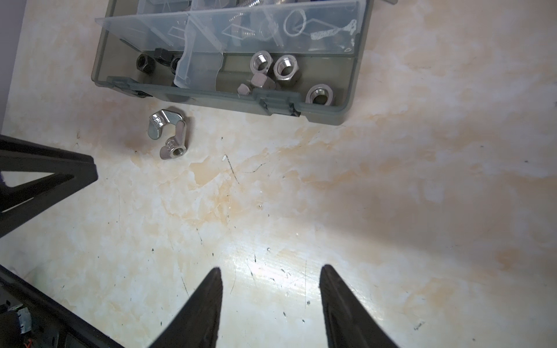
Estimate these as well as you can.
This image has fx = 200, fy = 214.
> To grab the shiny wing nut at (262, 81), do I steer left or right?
Left
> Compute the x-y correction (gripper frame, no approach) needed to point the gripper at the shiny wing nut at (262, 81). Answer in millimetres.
Left by 12 mm; up by 75 mm
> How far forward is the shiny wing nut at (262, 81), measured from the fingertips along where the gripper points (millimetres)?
~132 mm
